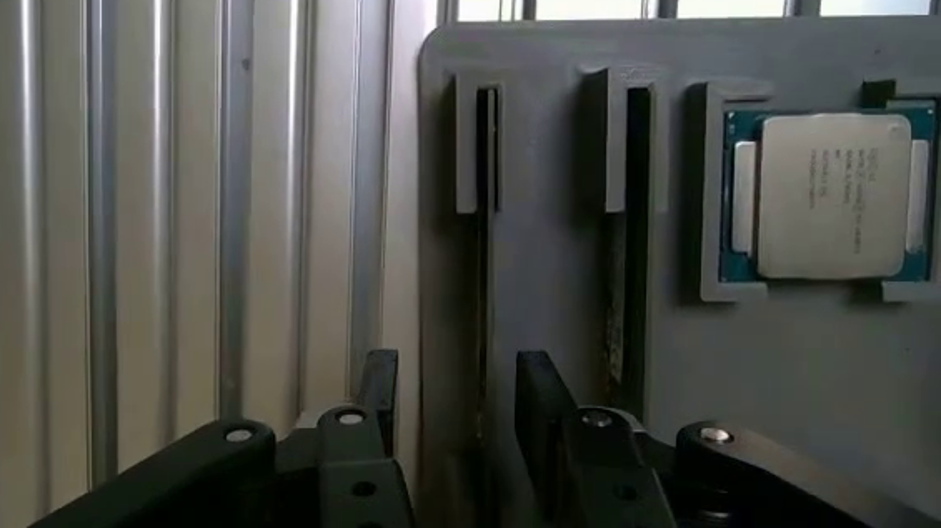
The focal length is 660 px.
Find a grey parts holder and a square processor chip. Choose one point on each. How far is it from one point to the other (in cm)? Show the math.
Grey parts holder: pixel (572, 145), depth: about 17.9 cm
Square processor chip: pixel (825, 197), depth: about 16.4 cm
Difference in the image plane: about 6.2 cm
Depth difference = 17.9 - 16.4 = 1.5 cm
Straight-line distance = sqrt(difference in the image plane^2 + depth difference^2) = sqrt(6.2^2 + 1.5^2) = 6.4 cm
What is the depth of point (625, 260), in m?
0.166
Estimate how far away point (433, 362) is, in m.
0.191
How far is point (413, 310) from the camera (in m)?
0.193
